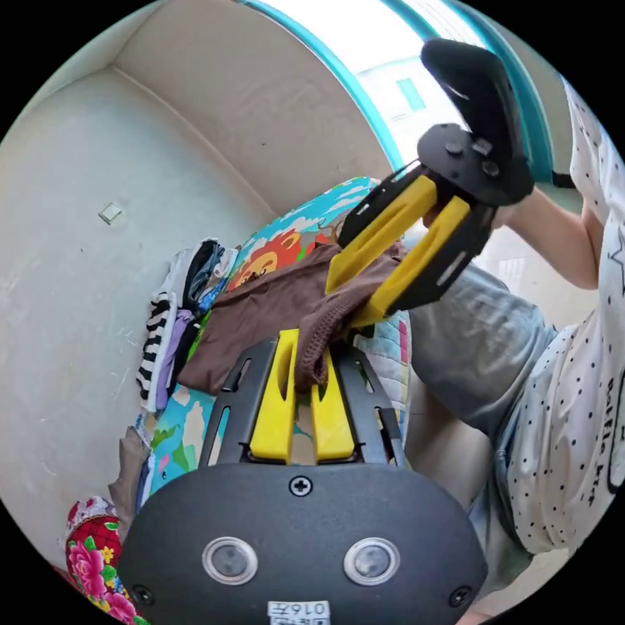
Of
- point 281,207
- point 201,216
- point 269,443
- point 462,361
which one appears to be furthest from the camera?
point 281,207

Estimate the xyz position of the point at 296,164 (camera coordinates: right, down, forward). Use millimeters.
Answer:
(-152, -1504, 1710)

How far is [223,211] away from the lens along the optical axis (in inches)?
65.18

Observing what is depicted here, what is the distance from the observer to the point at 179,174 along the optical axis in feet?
4.177

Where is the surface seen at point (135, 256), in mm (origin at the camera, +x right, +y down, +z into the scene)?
(-1147, -393, 967)

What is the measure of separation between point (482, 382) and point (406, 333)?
0.238m

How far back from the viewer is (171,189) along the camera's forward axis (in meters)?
1.214

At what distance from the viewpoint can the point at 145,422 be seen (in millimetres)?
761

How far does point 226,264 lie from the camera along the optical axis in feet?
3.457

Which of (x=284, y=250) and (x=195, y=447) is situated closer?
(x=195, y=447)

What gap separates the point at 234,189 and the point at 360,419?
2.350 metres

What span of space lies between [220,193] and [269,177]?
0.566m

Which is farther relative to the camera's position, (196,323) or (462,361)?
(196,323)

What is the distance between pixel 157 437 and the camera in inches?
22.72

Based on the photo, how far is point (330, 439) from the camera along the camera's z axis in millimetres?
61

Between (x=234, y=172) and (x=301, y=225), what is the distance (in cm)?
179.3

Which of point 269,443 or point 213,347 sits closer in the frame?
point 269,443

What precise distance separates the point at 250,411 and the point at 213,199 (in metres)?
2.063

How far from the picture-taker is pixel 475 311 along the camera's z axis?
0.367 m

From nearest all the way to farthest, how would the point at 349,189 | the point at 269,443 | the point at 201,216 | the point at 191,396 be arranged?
the point at 269,443 < the point at 191,396 < the point at 349,189 < the point at 201,216

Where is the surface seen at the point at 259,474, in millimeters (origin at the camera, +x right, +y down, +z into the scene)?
(-15, 45, 43)

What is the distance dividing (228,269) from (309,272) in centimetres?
74.5

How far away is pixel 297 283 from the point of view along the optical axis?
1.733 feet
